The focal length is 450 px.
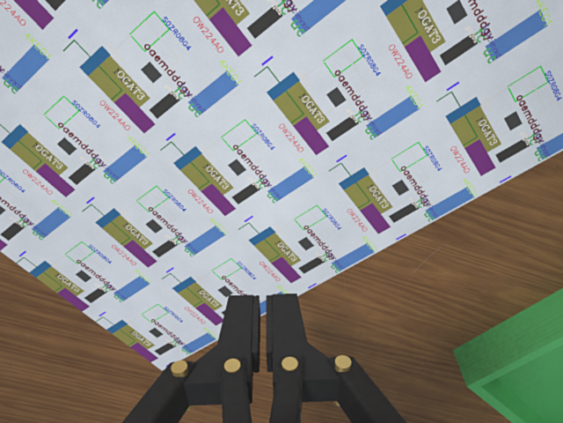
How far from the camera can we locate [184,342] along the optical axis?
10.73 inches

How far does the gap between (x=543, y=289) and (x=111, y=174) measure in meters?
0.232

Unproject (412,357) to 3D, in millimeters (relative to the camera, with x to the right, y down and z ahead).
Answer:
(80, 89, 279)

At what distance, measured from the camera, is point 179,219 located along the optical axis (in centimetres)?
22.5

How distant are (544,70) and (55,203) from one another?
225 mm

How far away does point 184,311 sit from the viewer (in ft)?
0.849

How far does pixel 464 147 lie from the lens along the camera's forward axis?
203 mm

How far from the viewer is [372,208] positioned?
8.69 inches

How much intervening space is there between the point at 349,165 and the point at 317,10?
0.068 m

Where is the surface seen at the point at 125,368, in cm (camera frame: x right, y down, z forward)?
(-9.9, 9.9, 28.6)

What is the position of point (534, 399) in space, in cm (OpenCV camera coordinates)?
(16.3, 12.1, 29.5)

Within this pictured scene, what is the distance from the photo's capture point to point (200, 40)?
0.179 m

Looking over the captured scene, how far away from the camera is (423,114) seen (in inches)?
7.68

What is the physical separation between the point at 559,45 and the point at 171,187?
0.174 m

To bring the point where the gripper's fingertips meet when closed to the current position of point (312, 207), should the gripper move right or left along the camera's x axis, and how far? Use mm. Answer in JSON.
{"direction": "right", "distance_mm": 21}

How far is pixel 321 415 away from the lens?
1.020ft

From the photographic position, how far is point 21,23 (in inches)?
6.92

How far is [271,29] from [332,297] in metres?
0.144

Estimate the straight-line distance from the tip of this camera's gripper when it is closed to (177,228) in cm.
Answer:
8.5

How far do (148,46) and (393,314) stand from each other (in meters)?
0.188
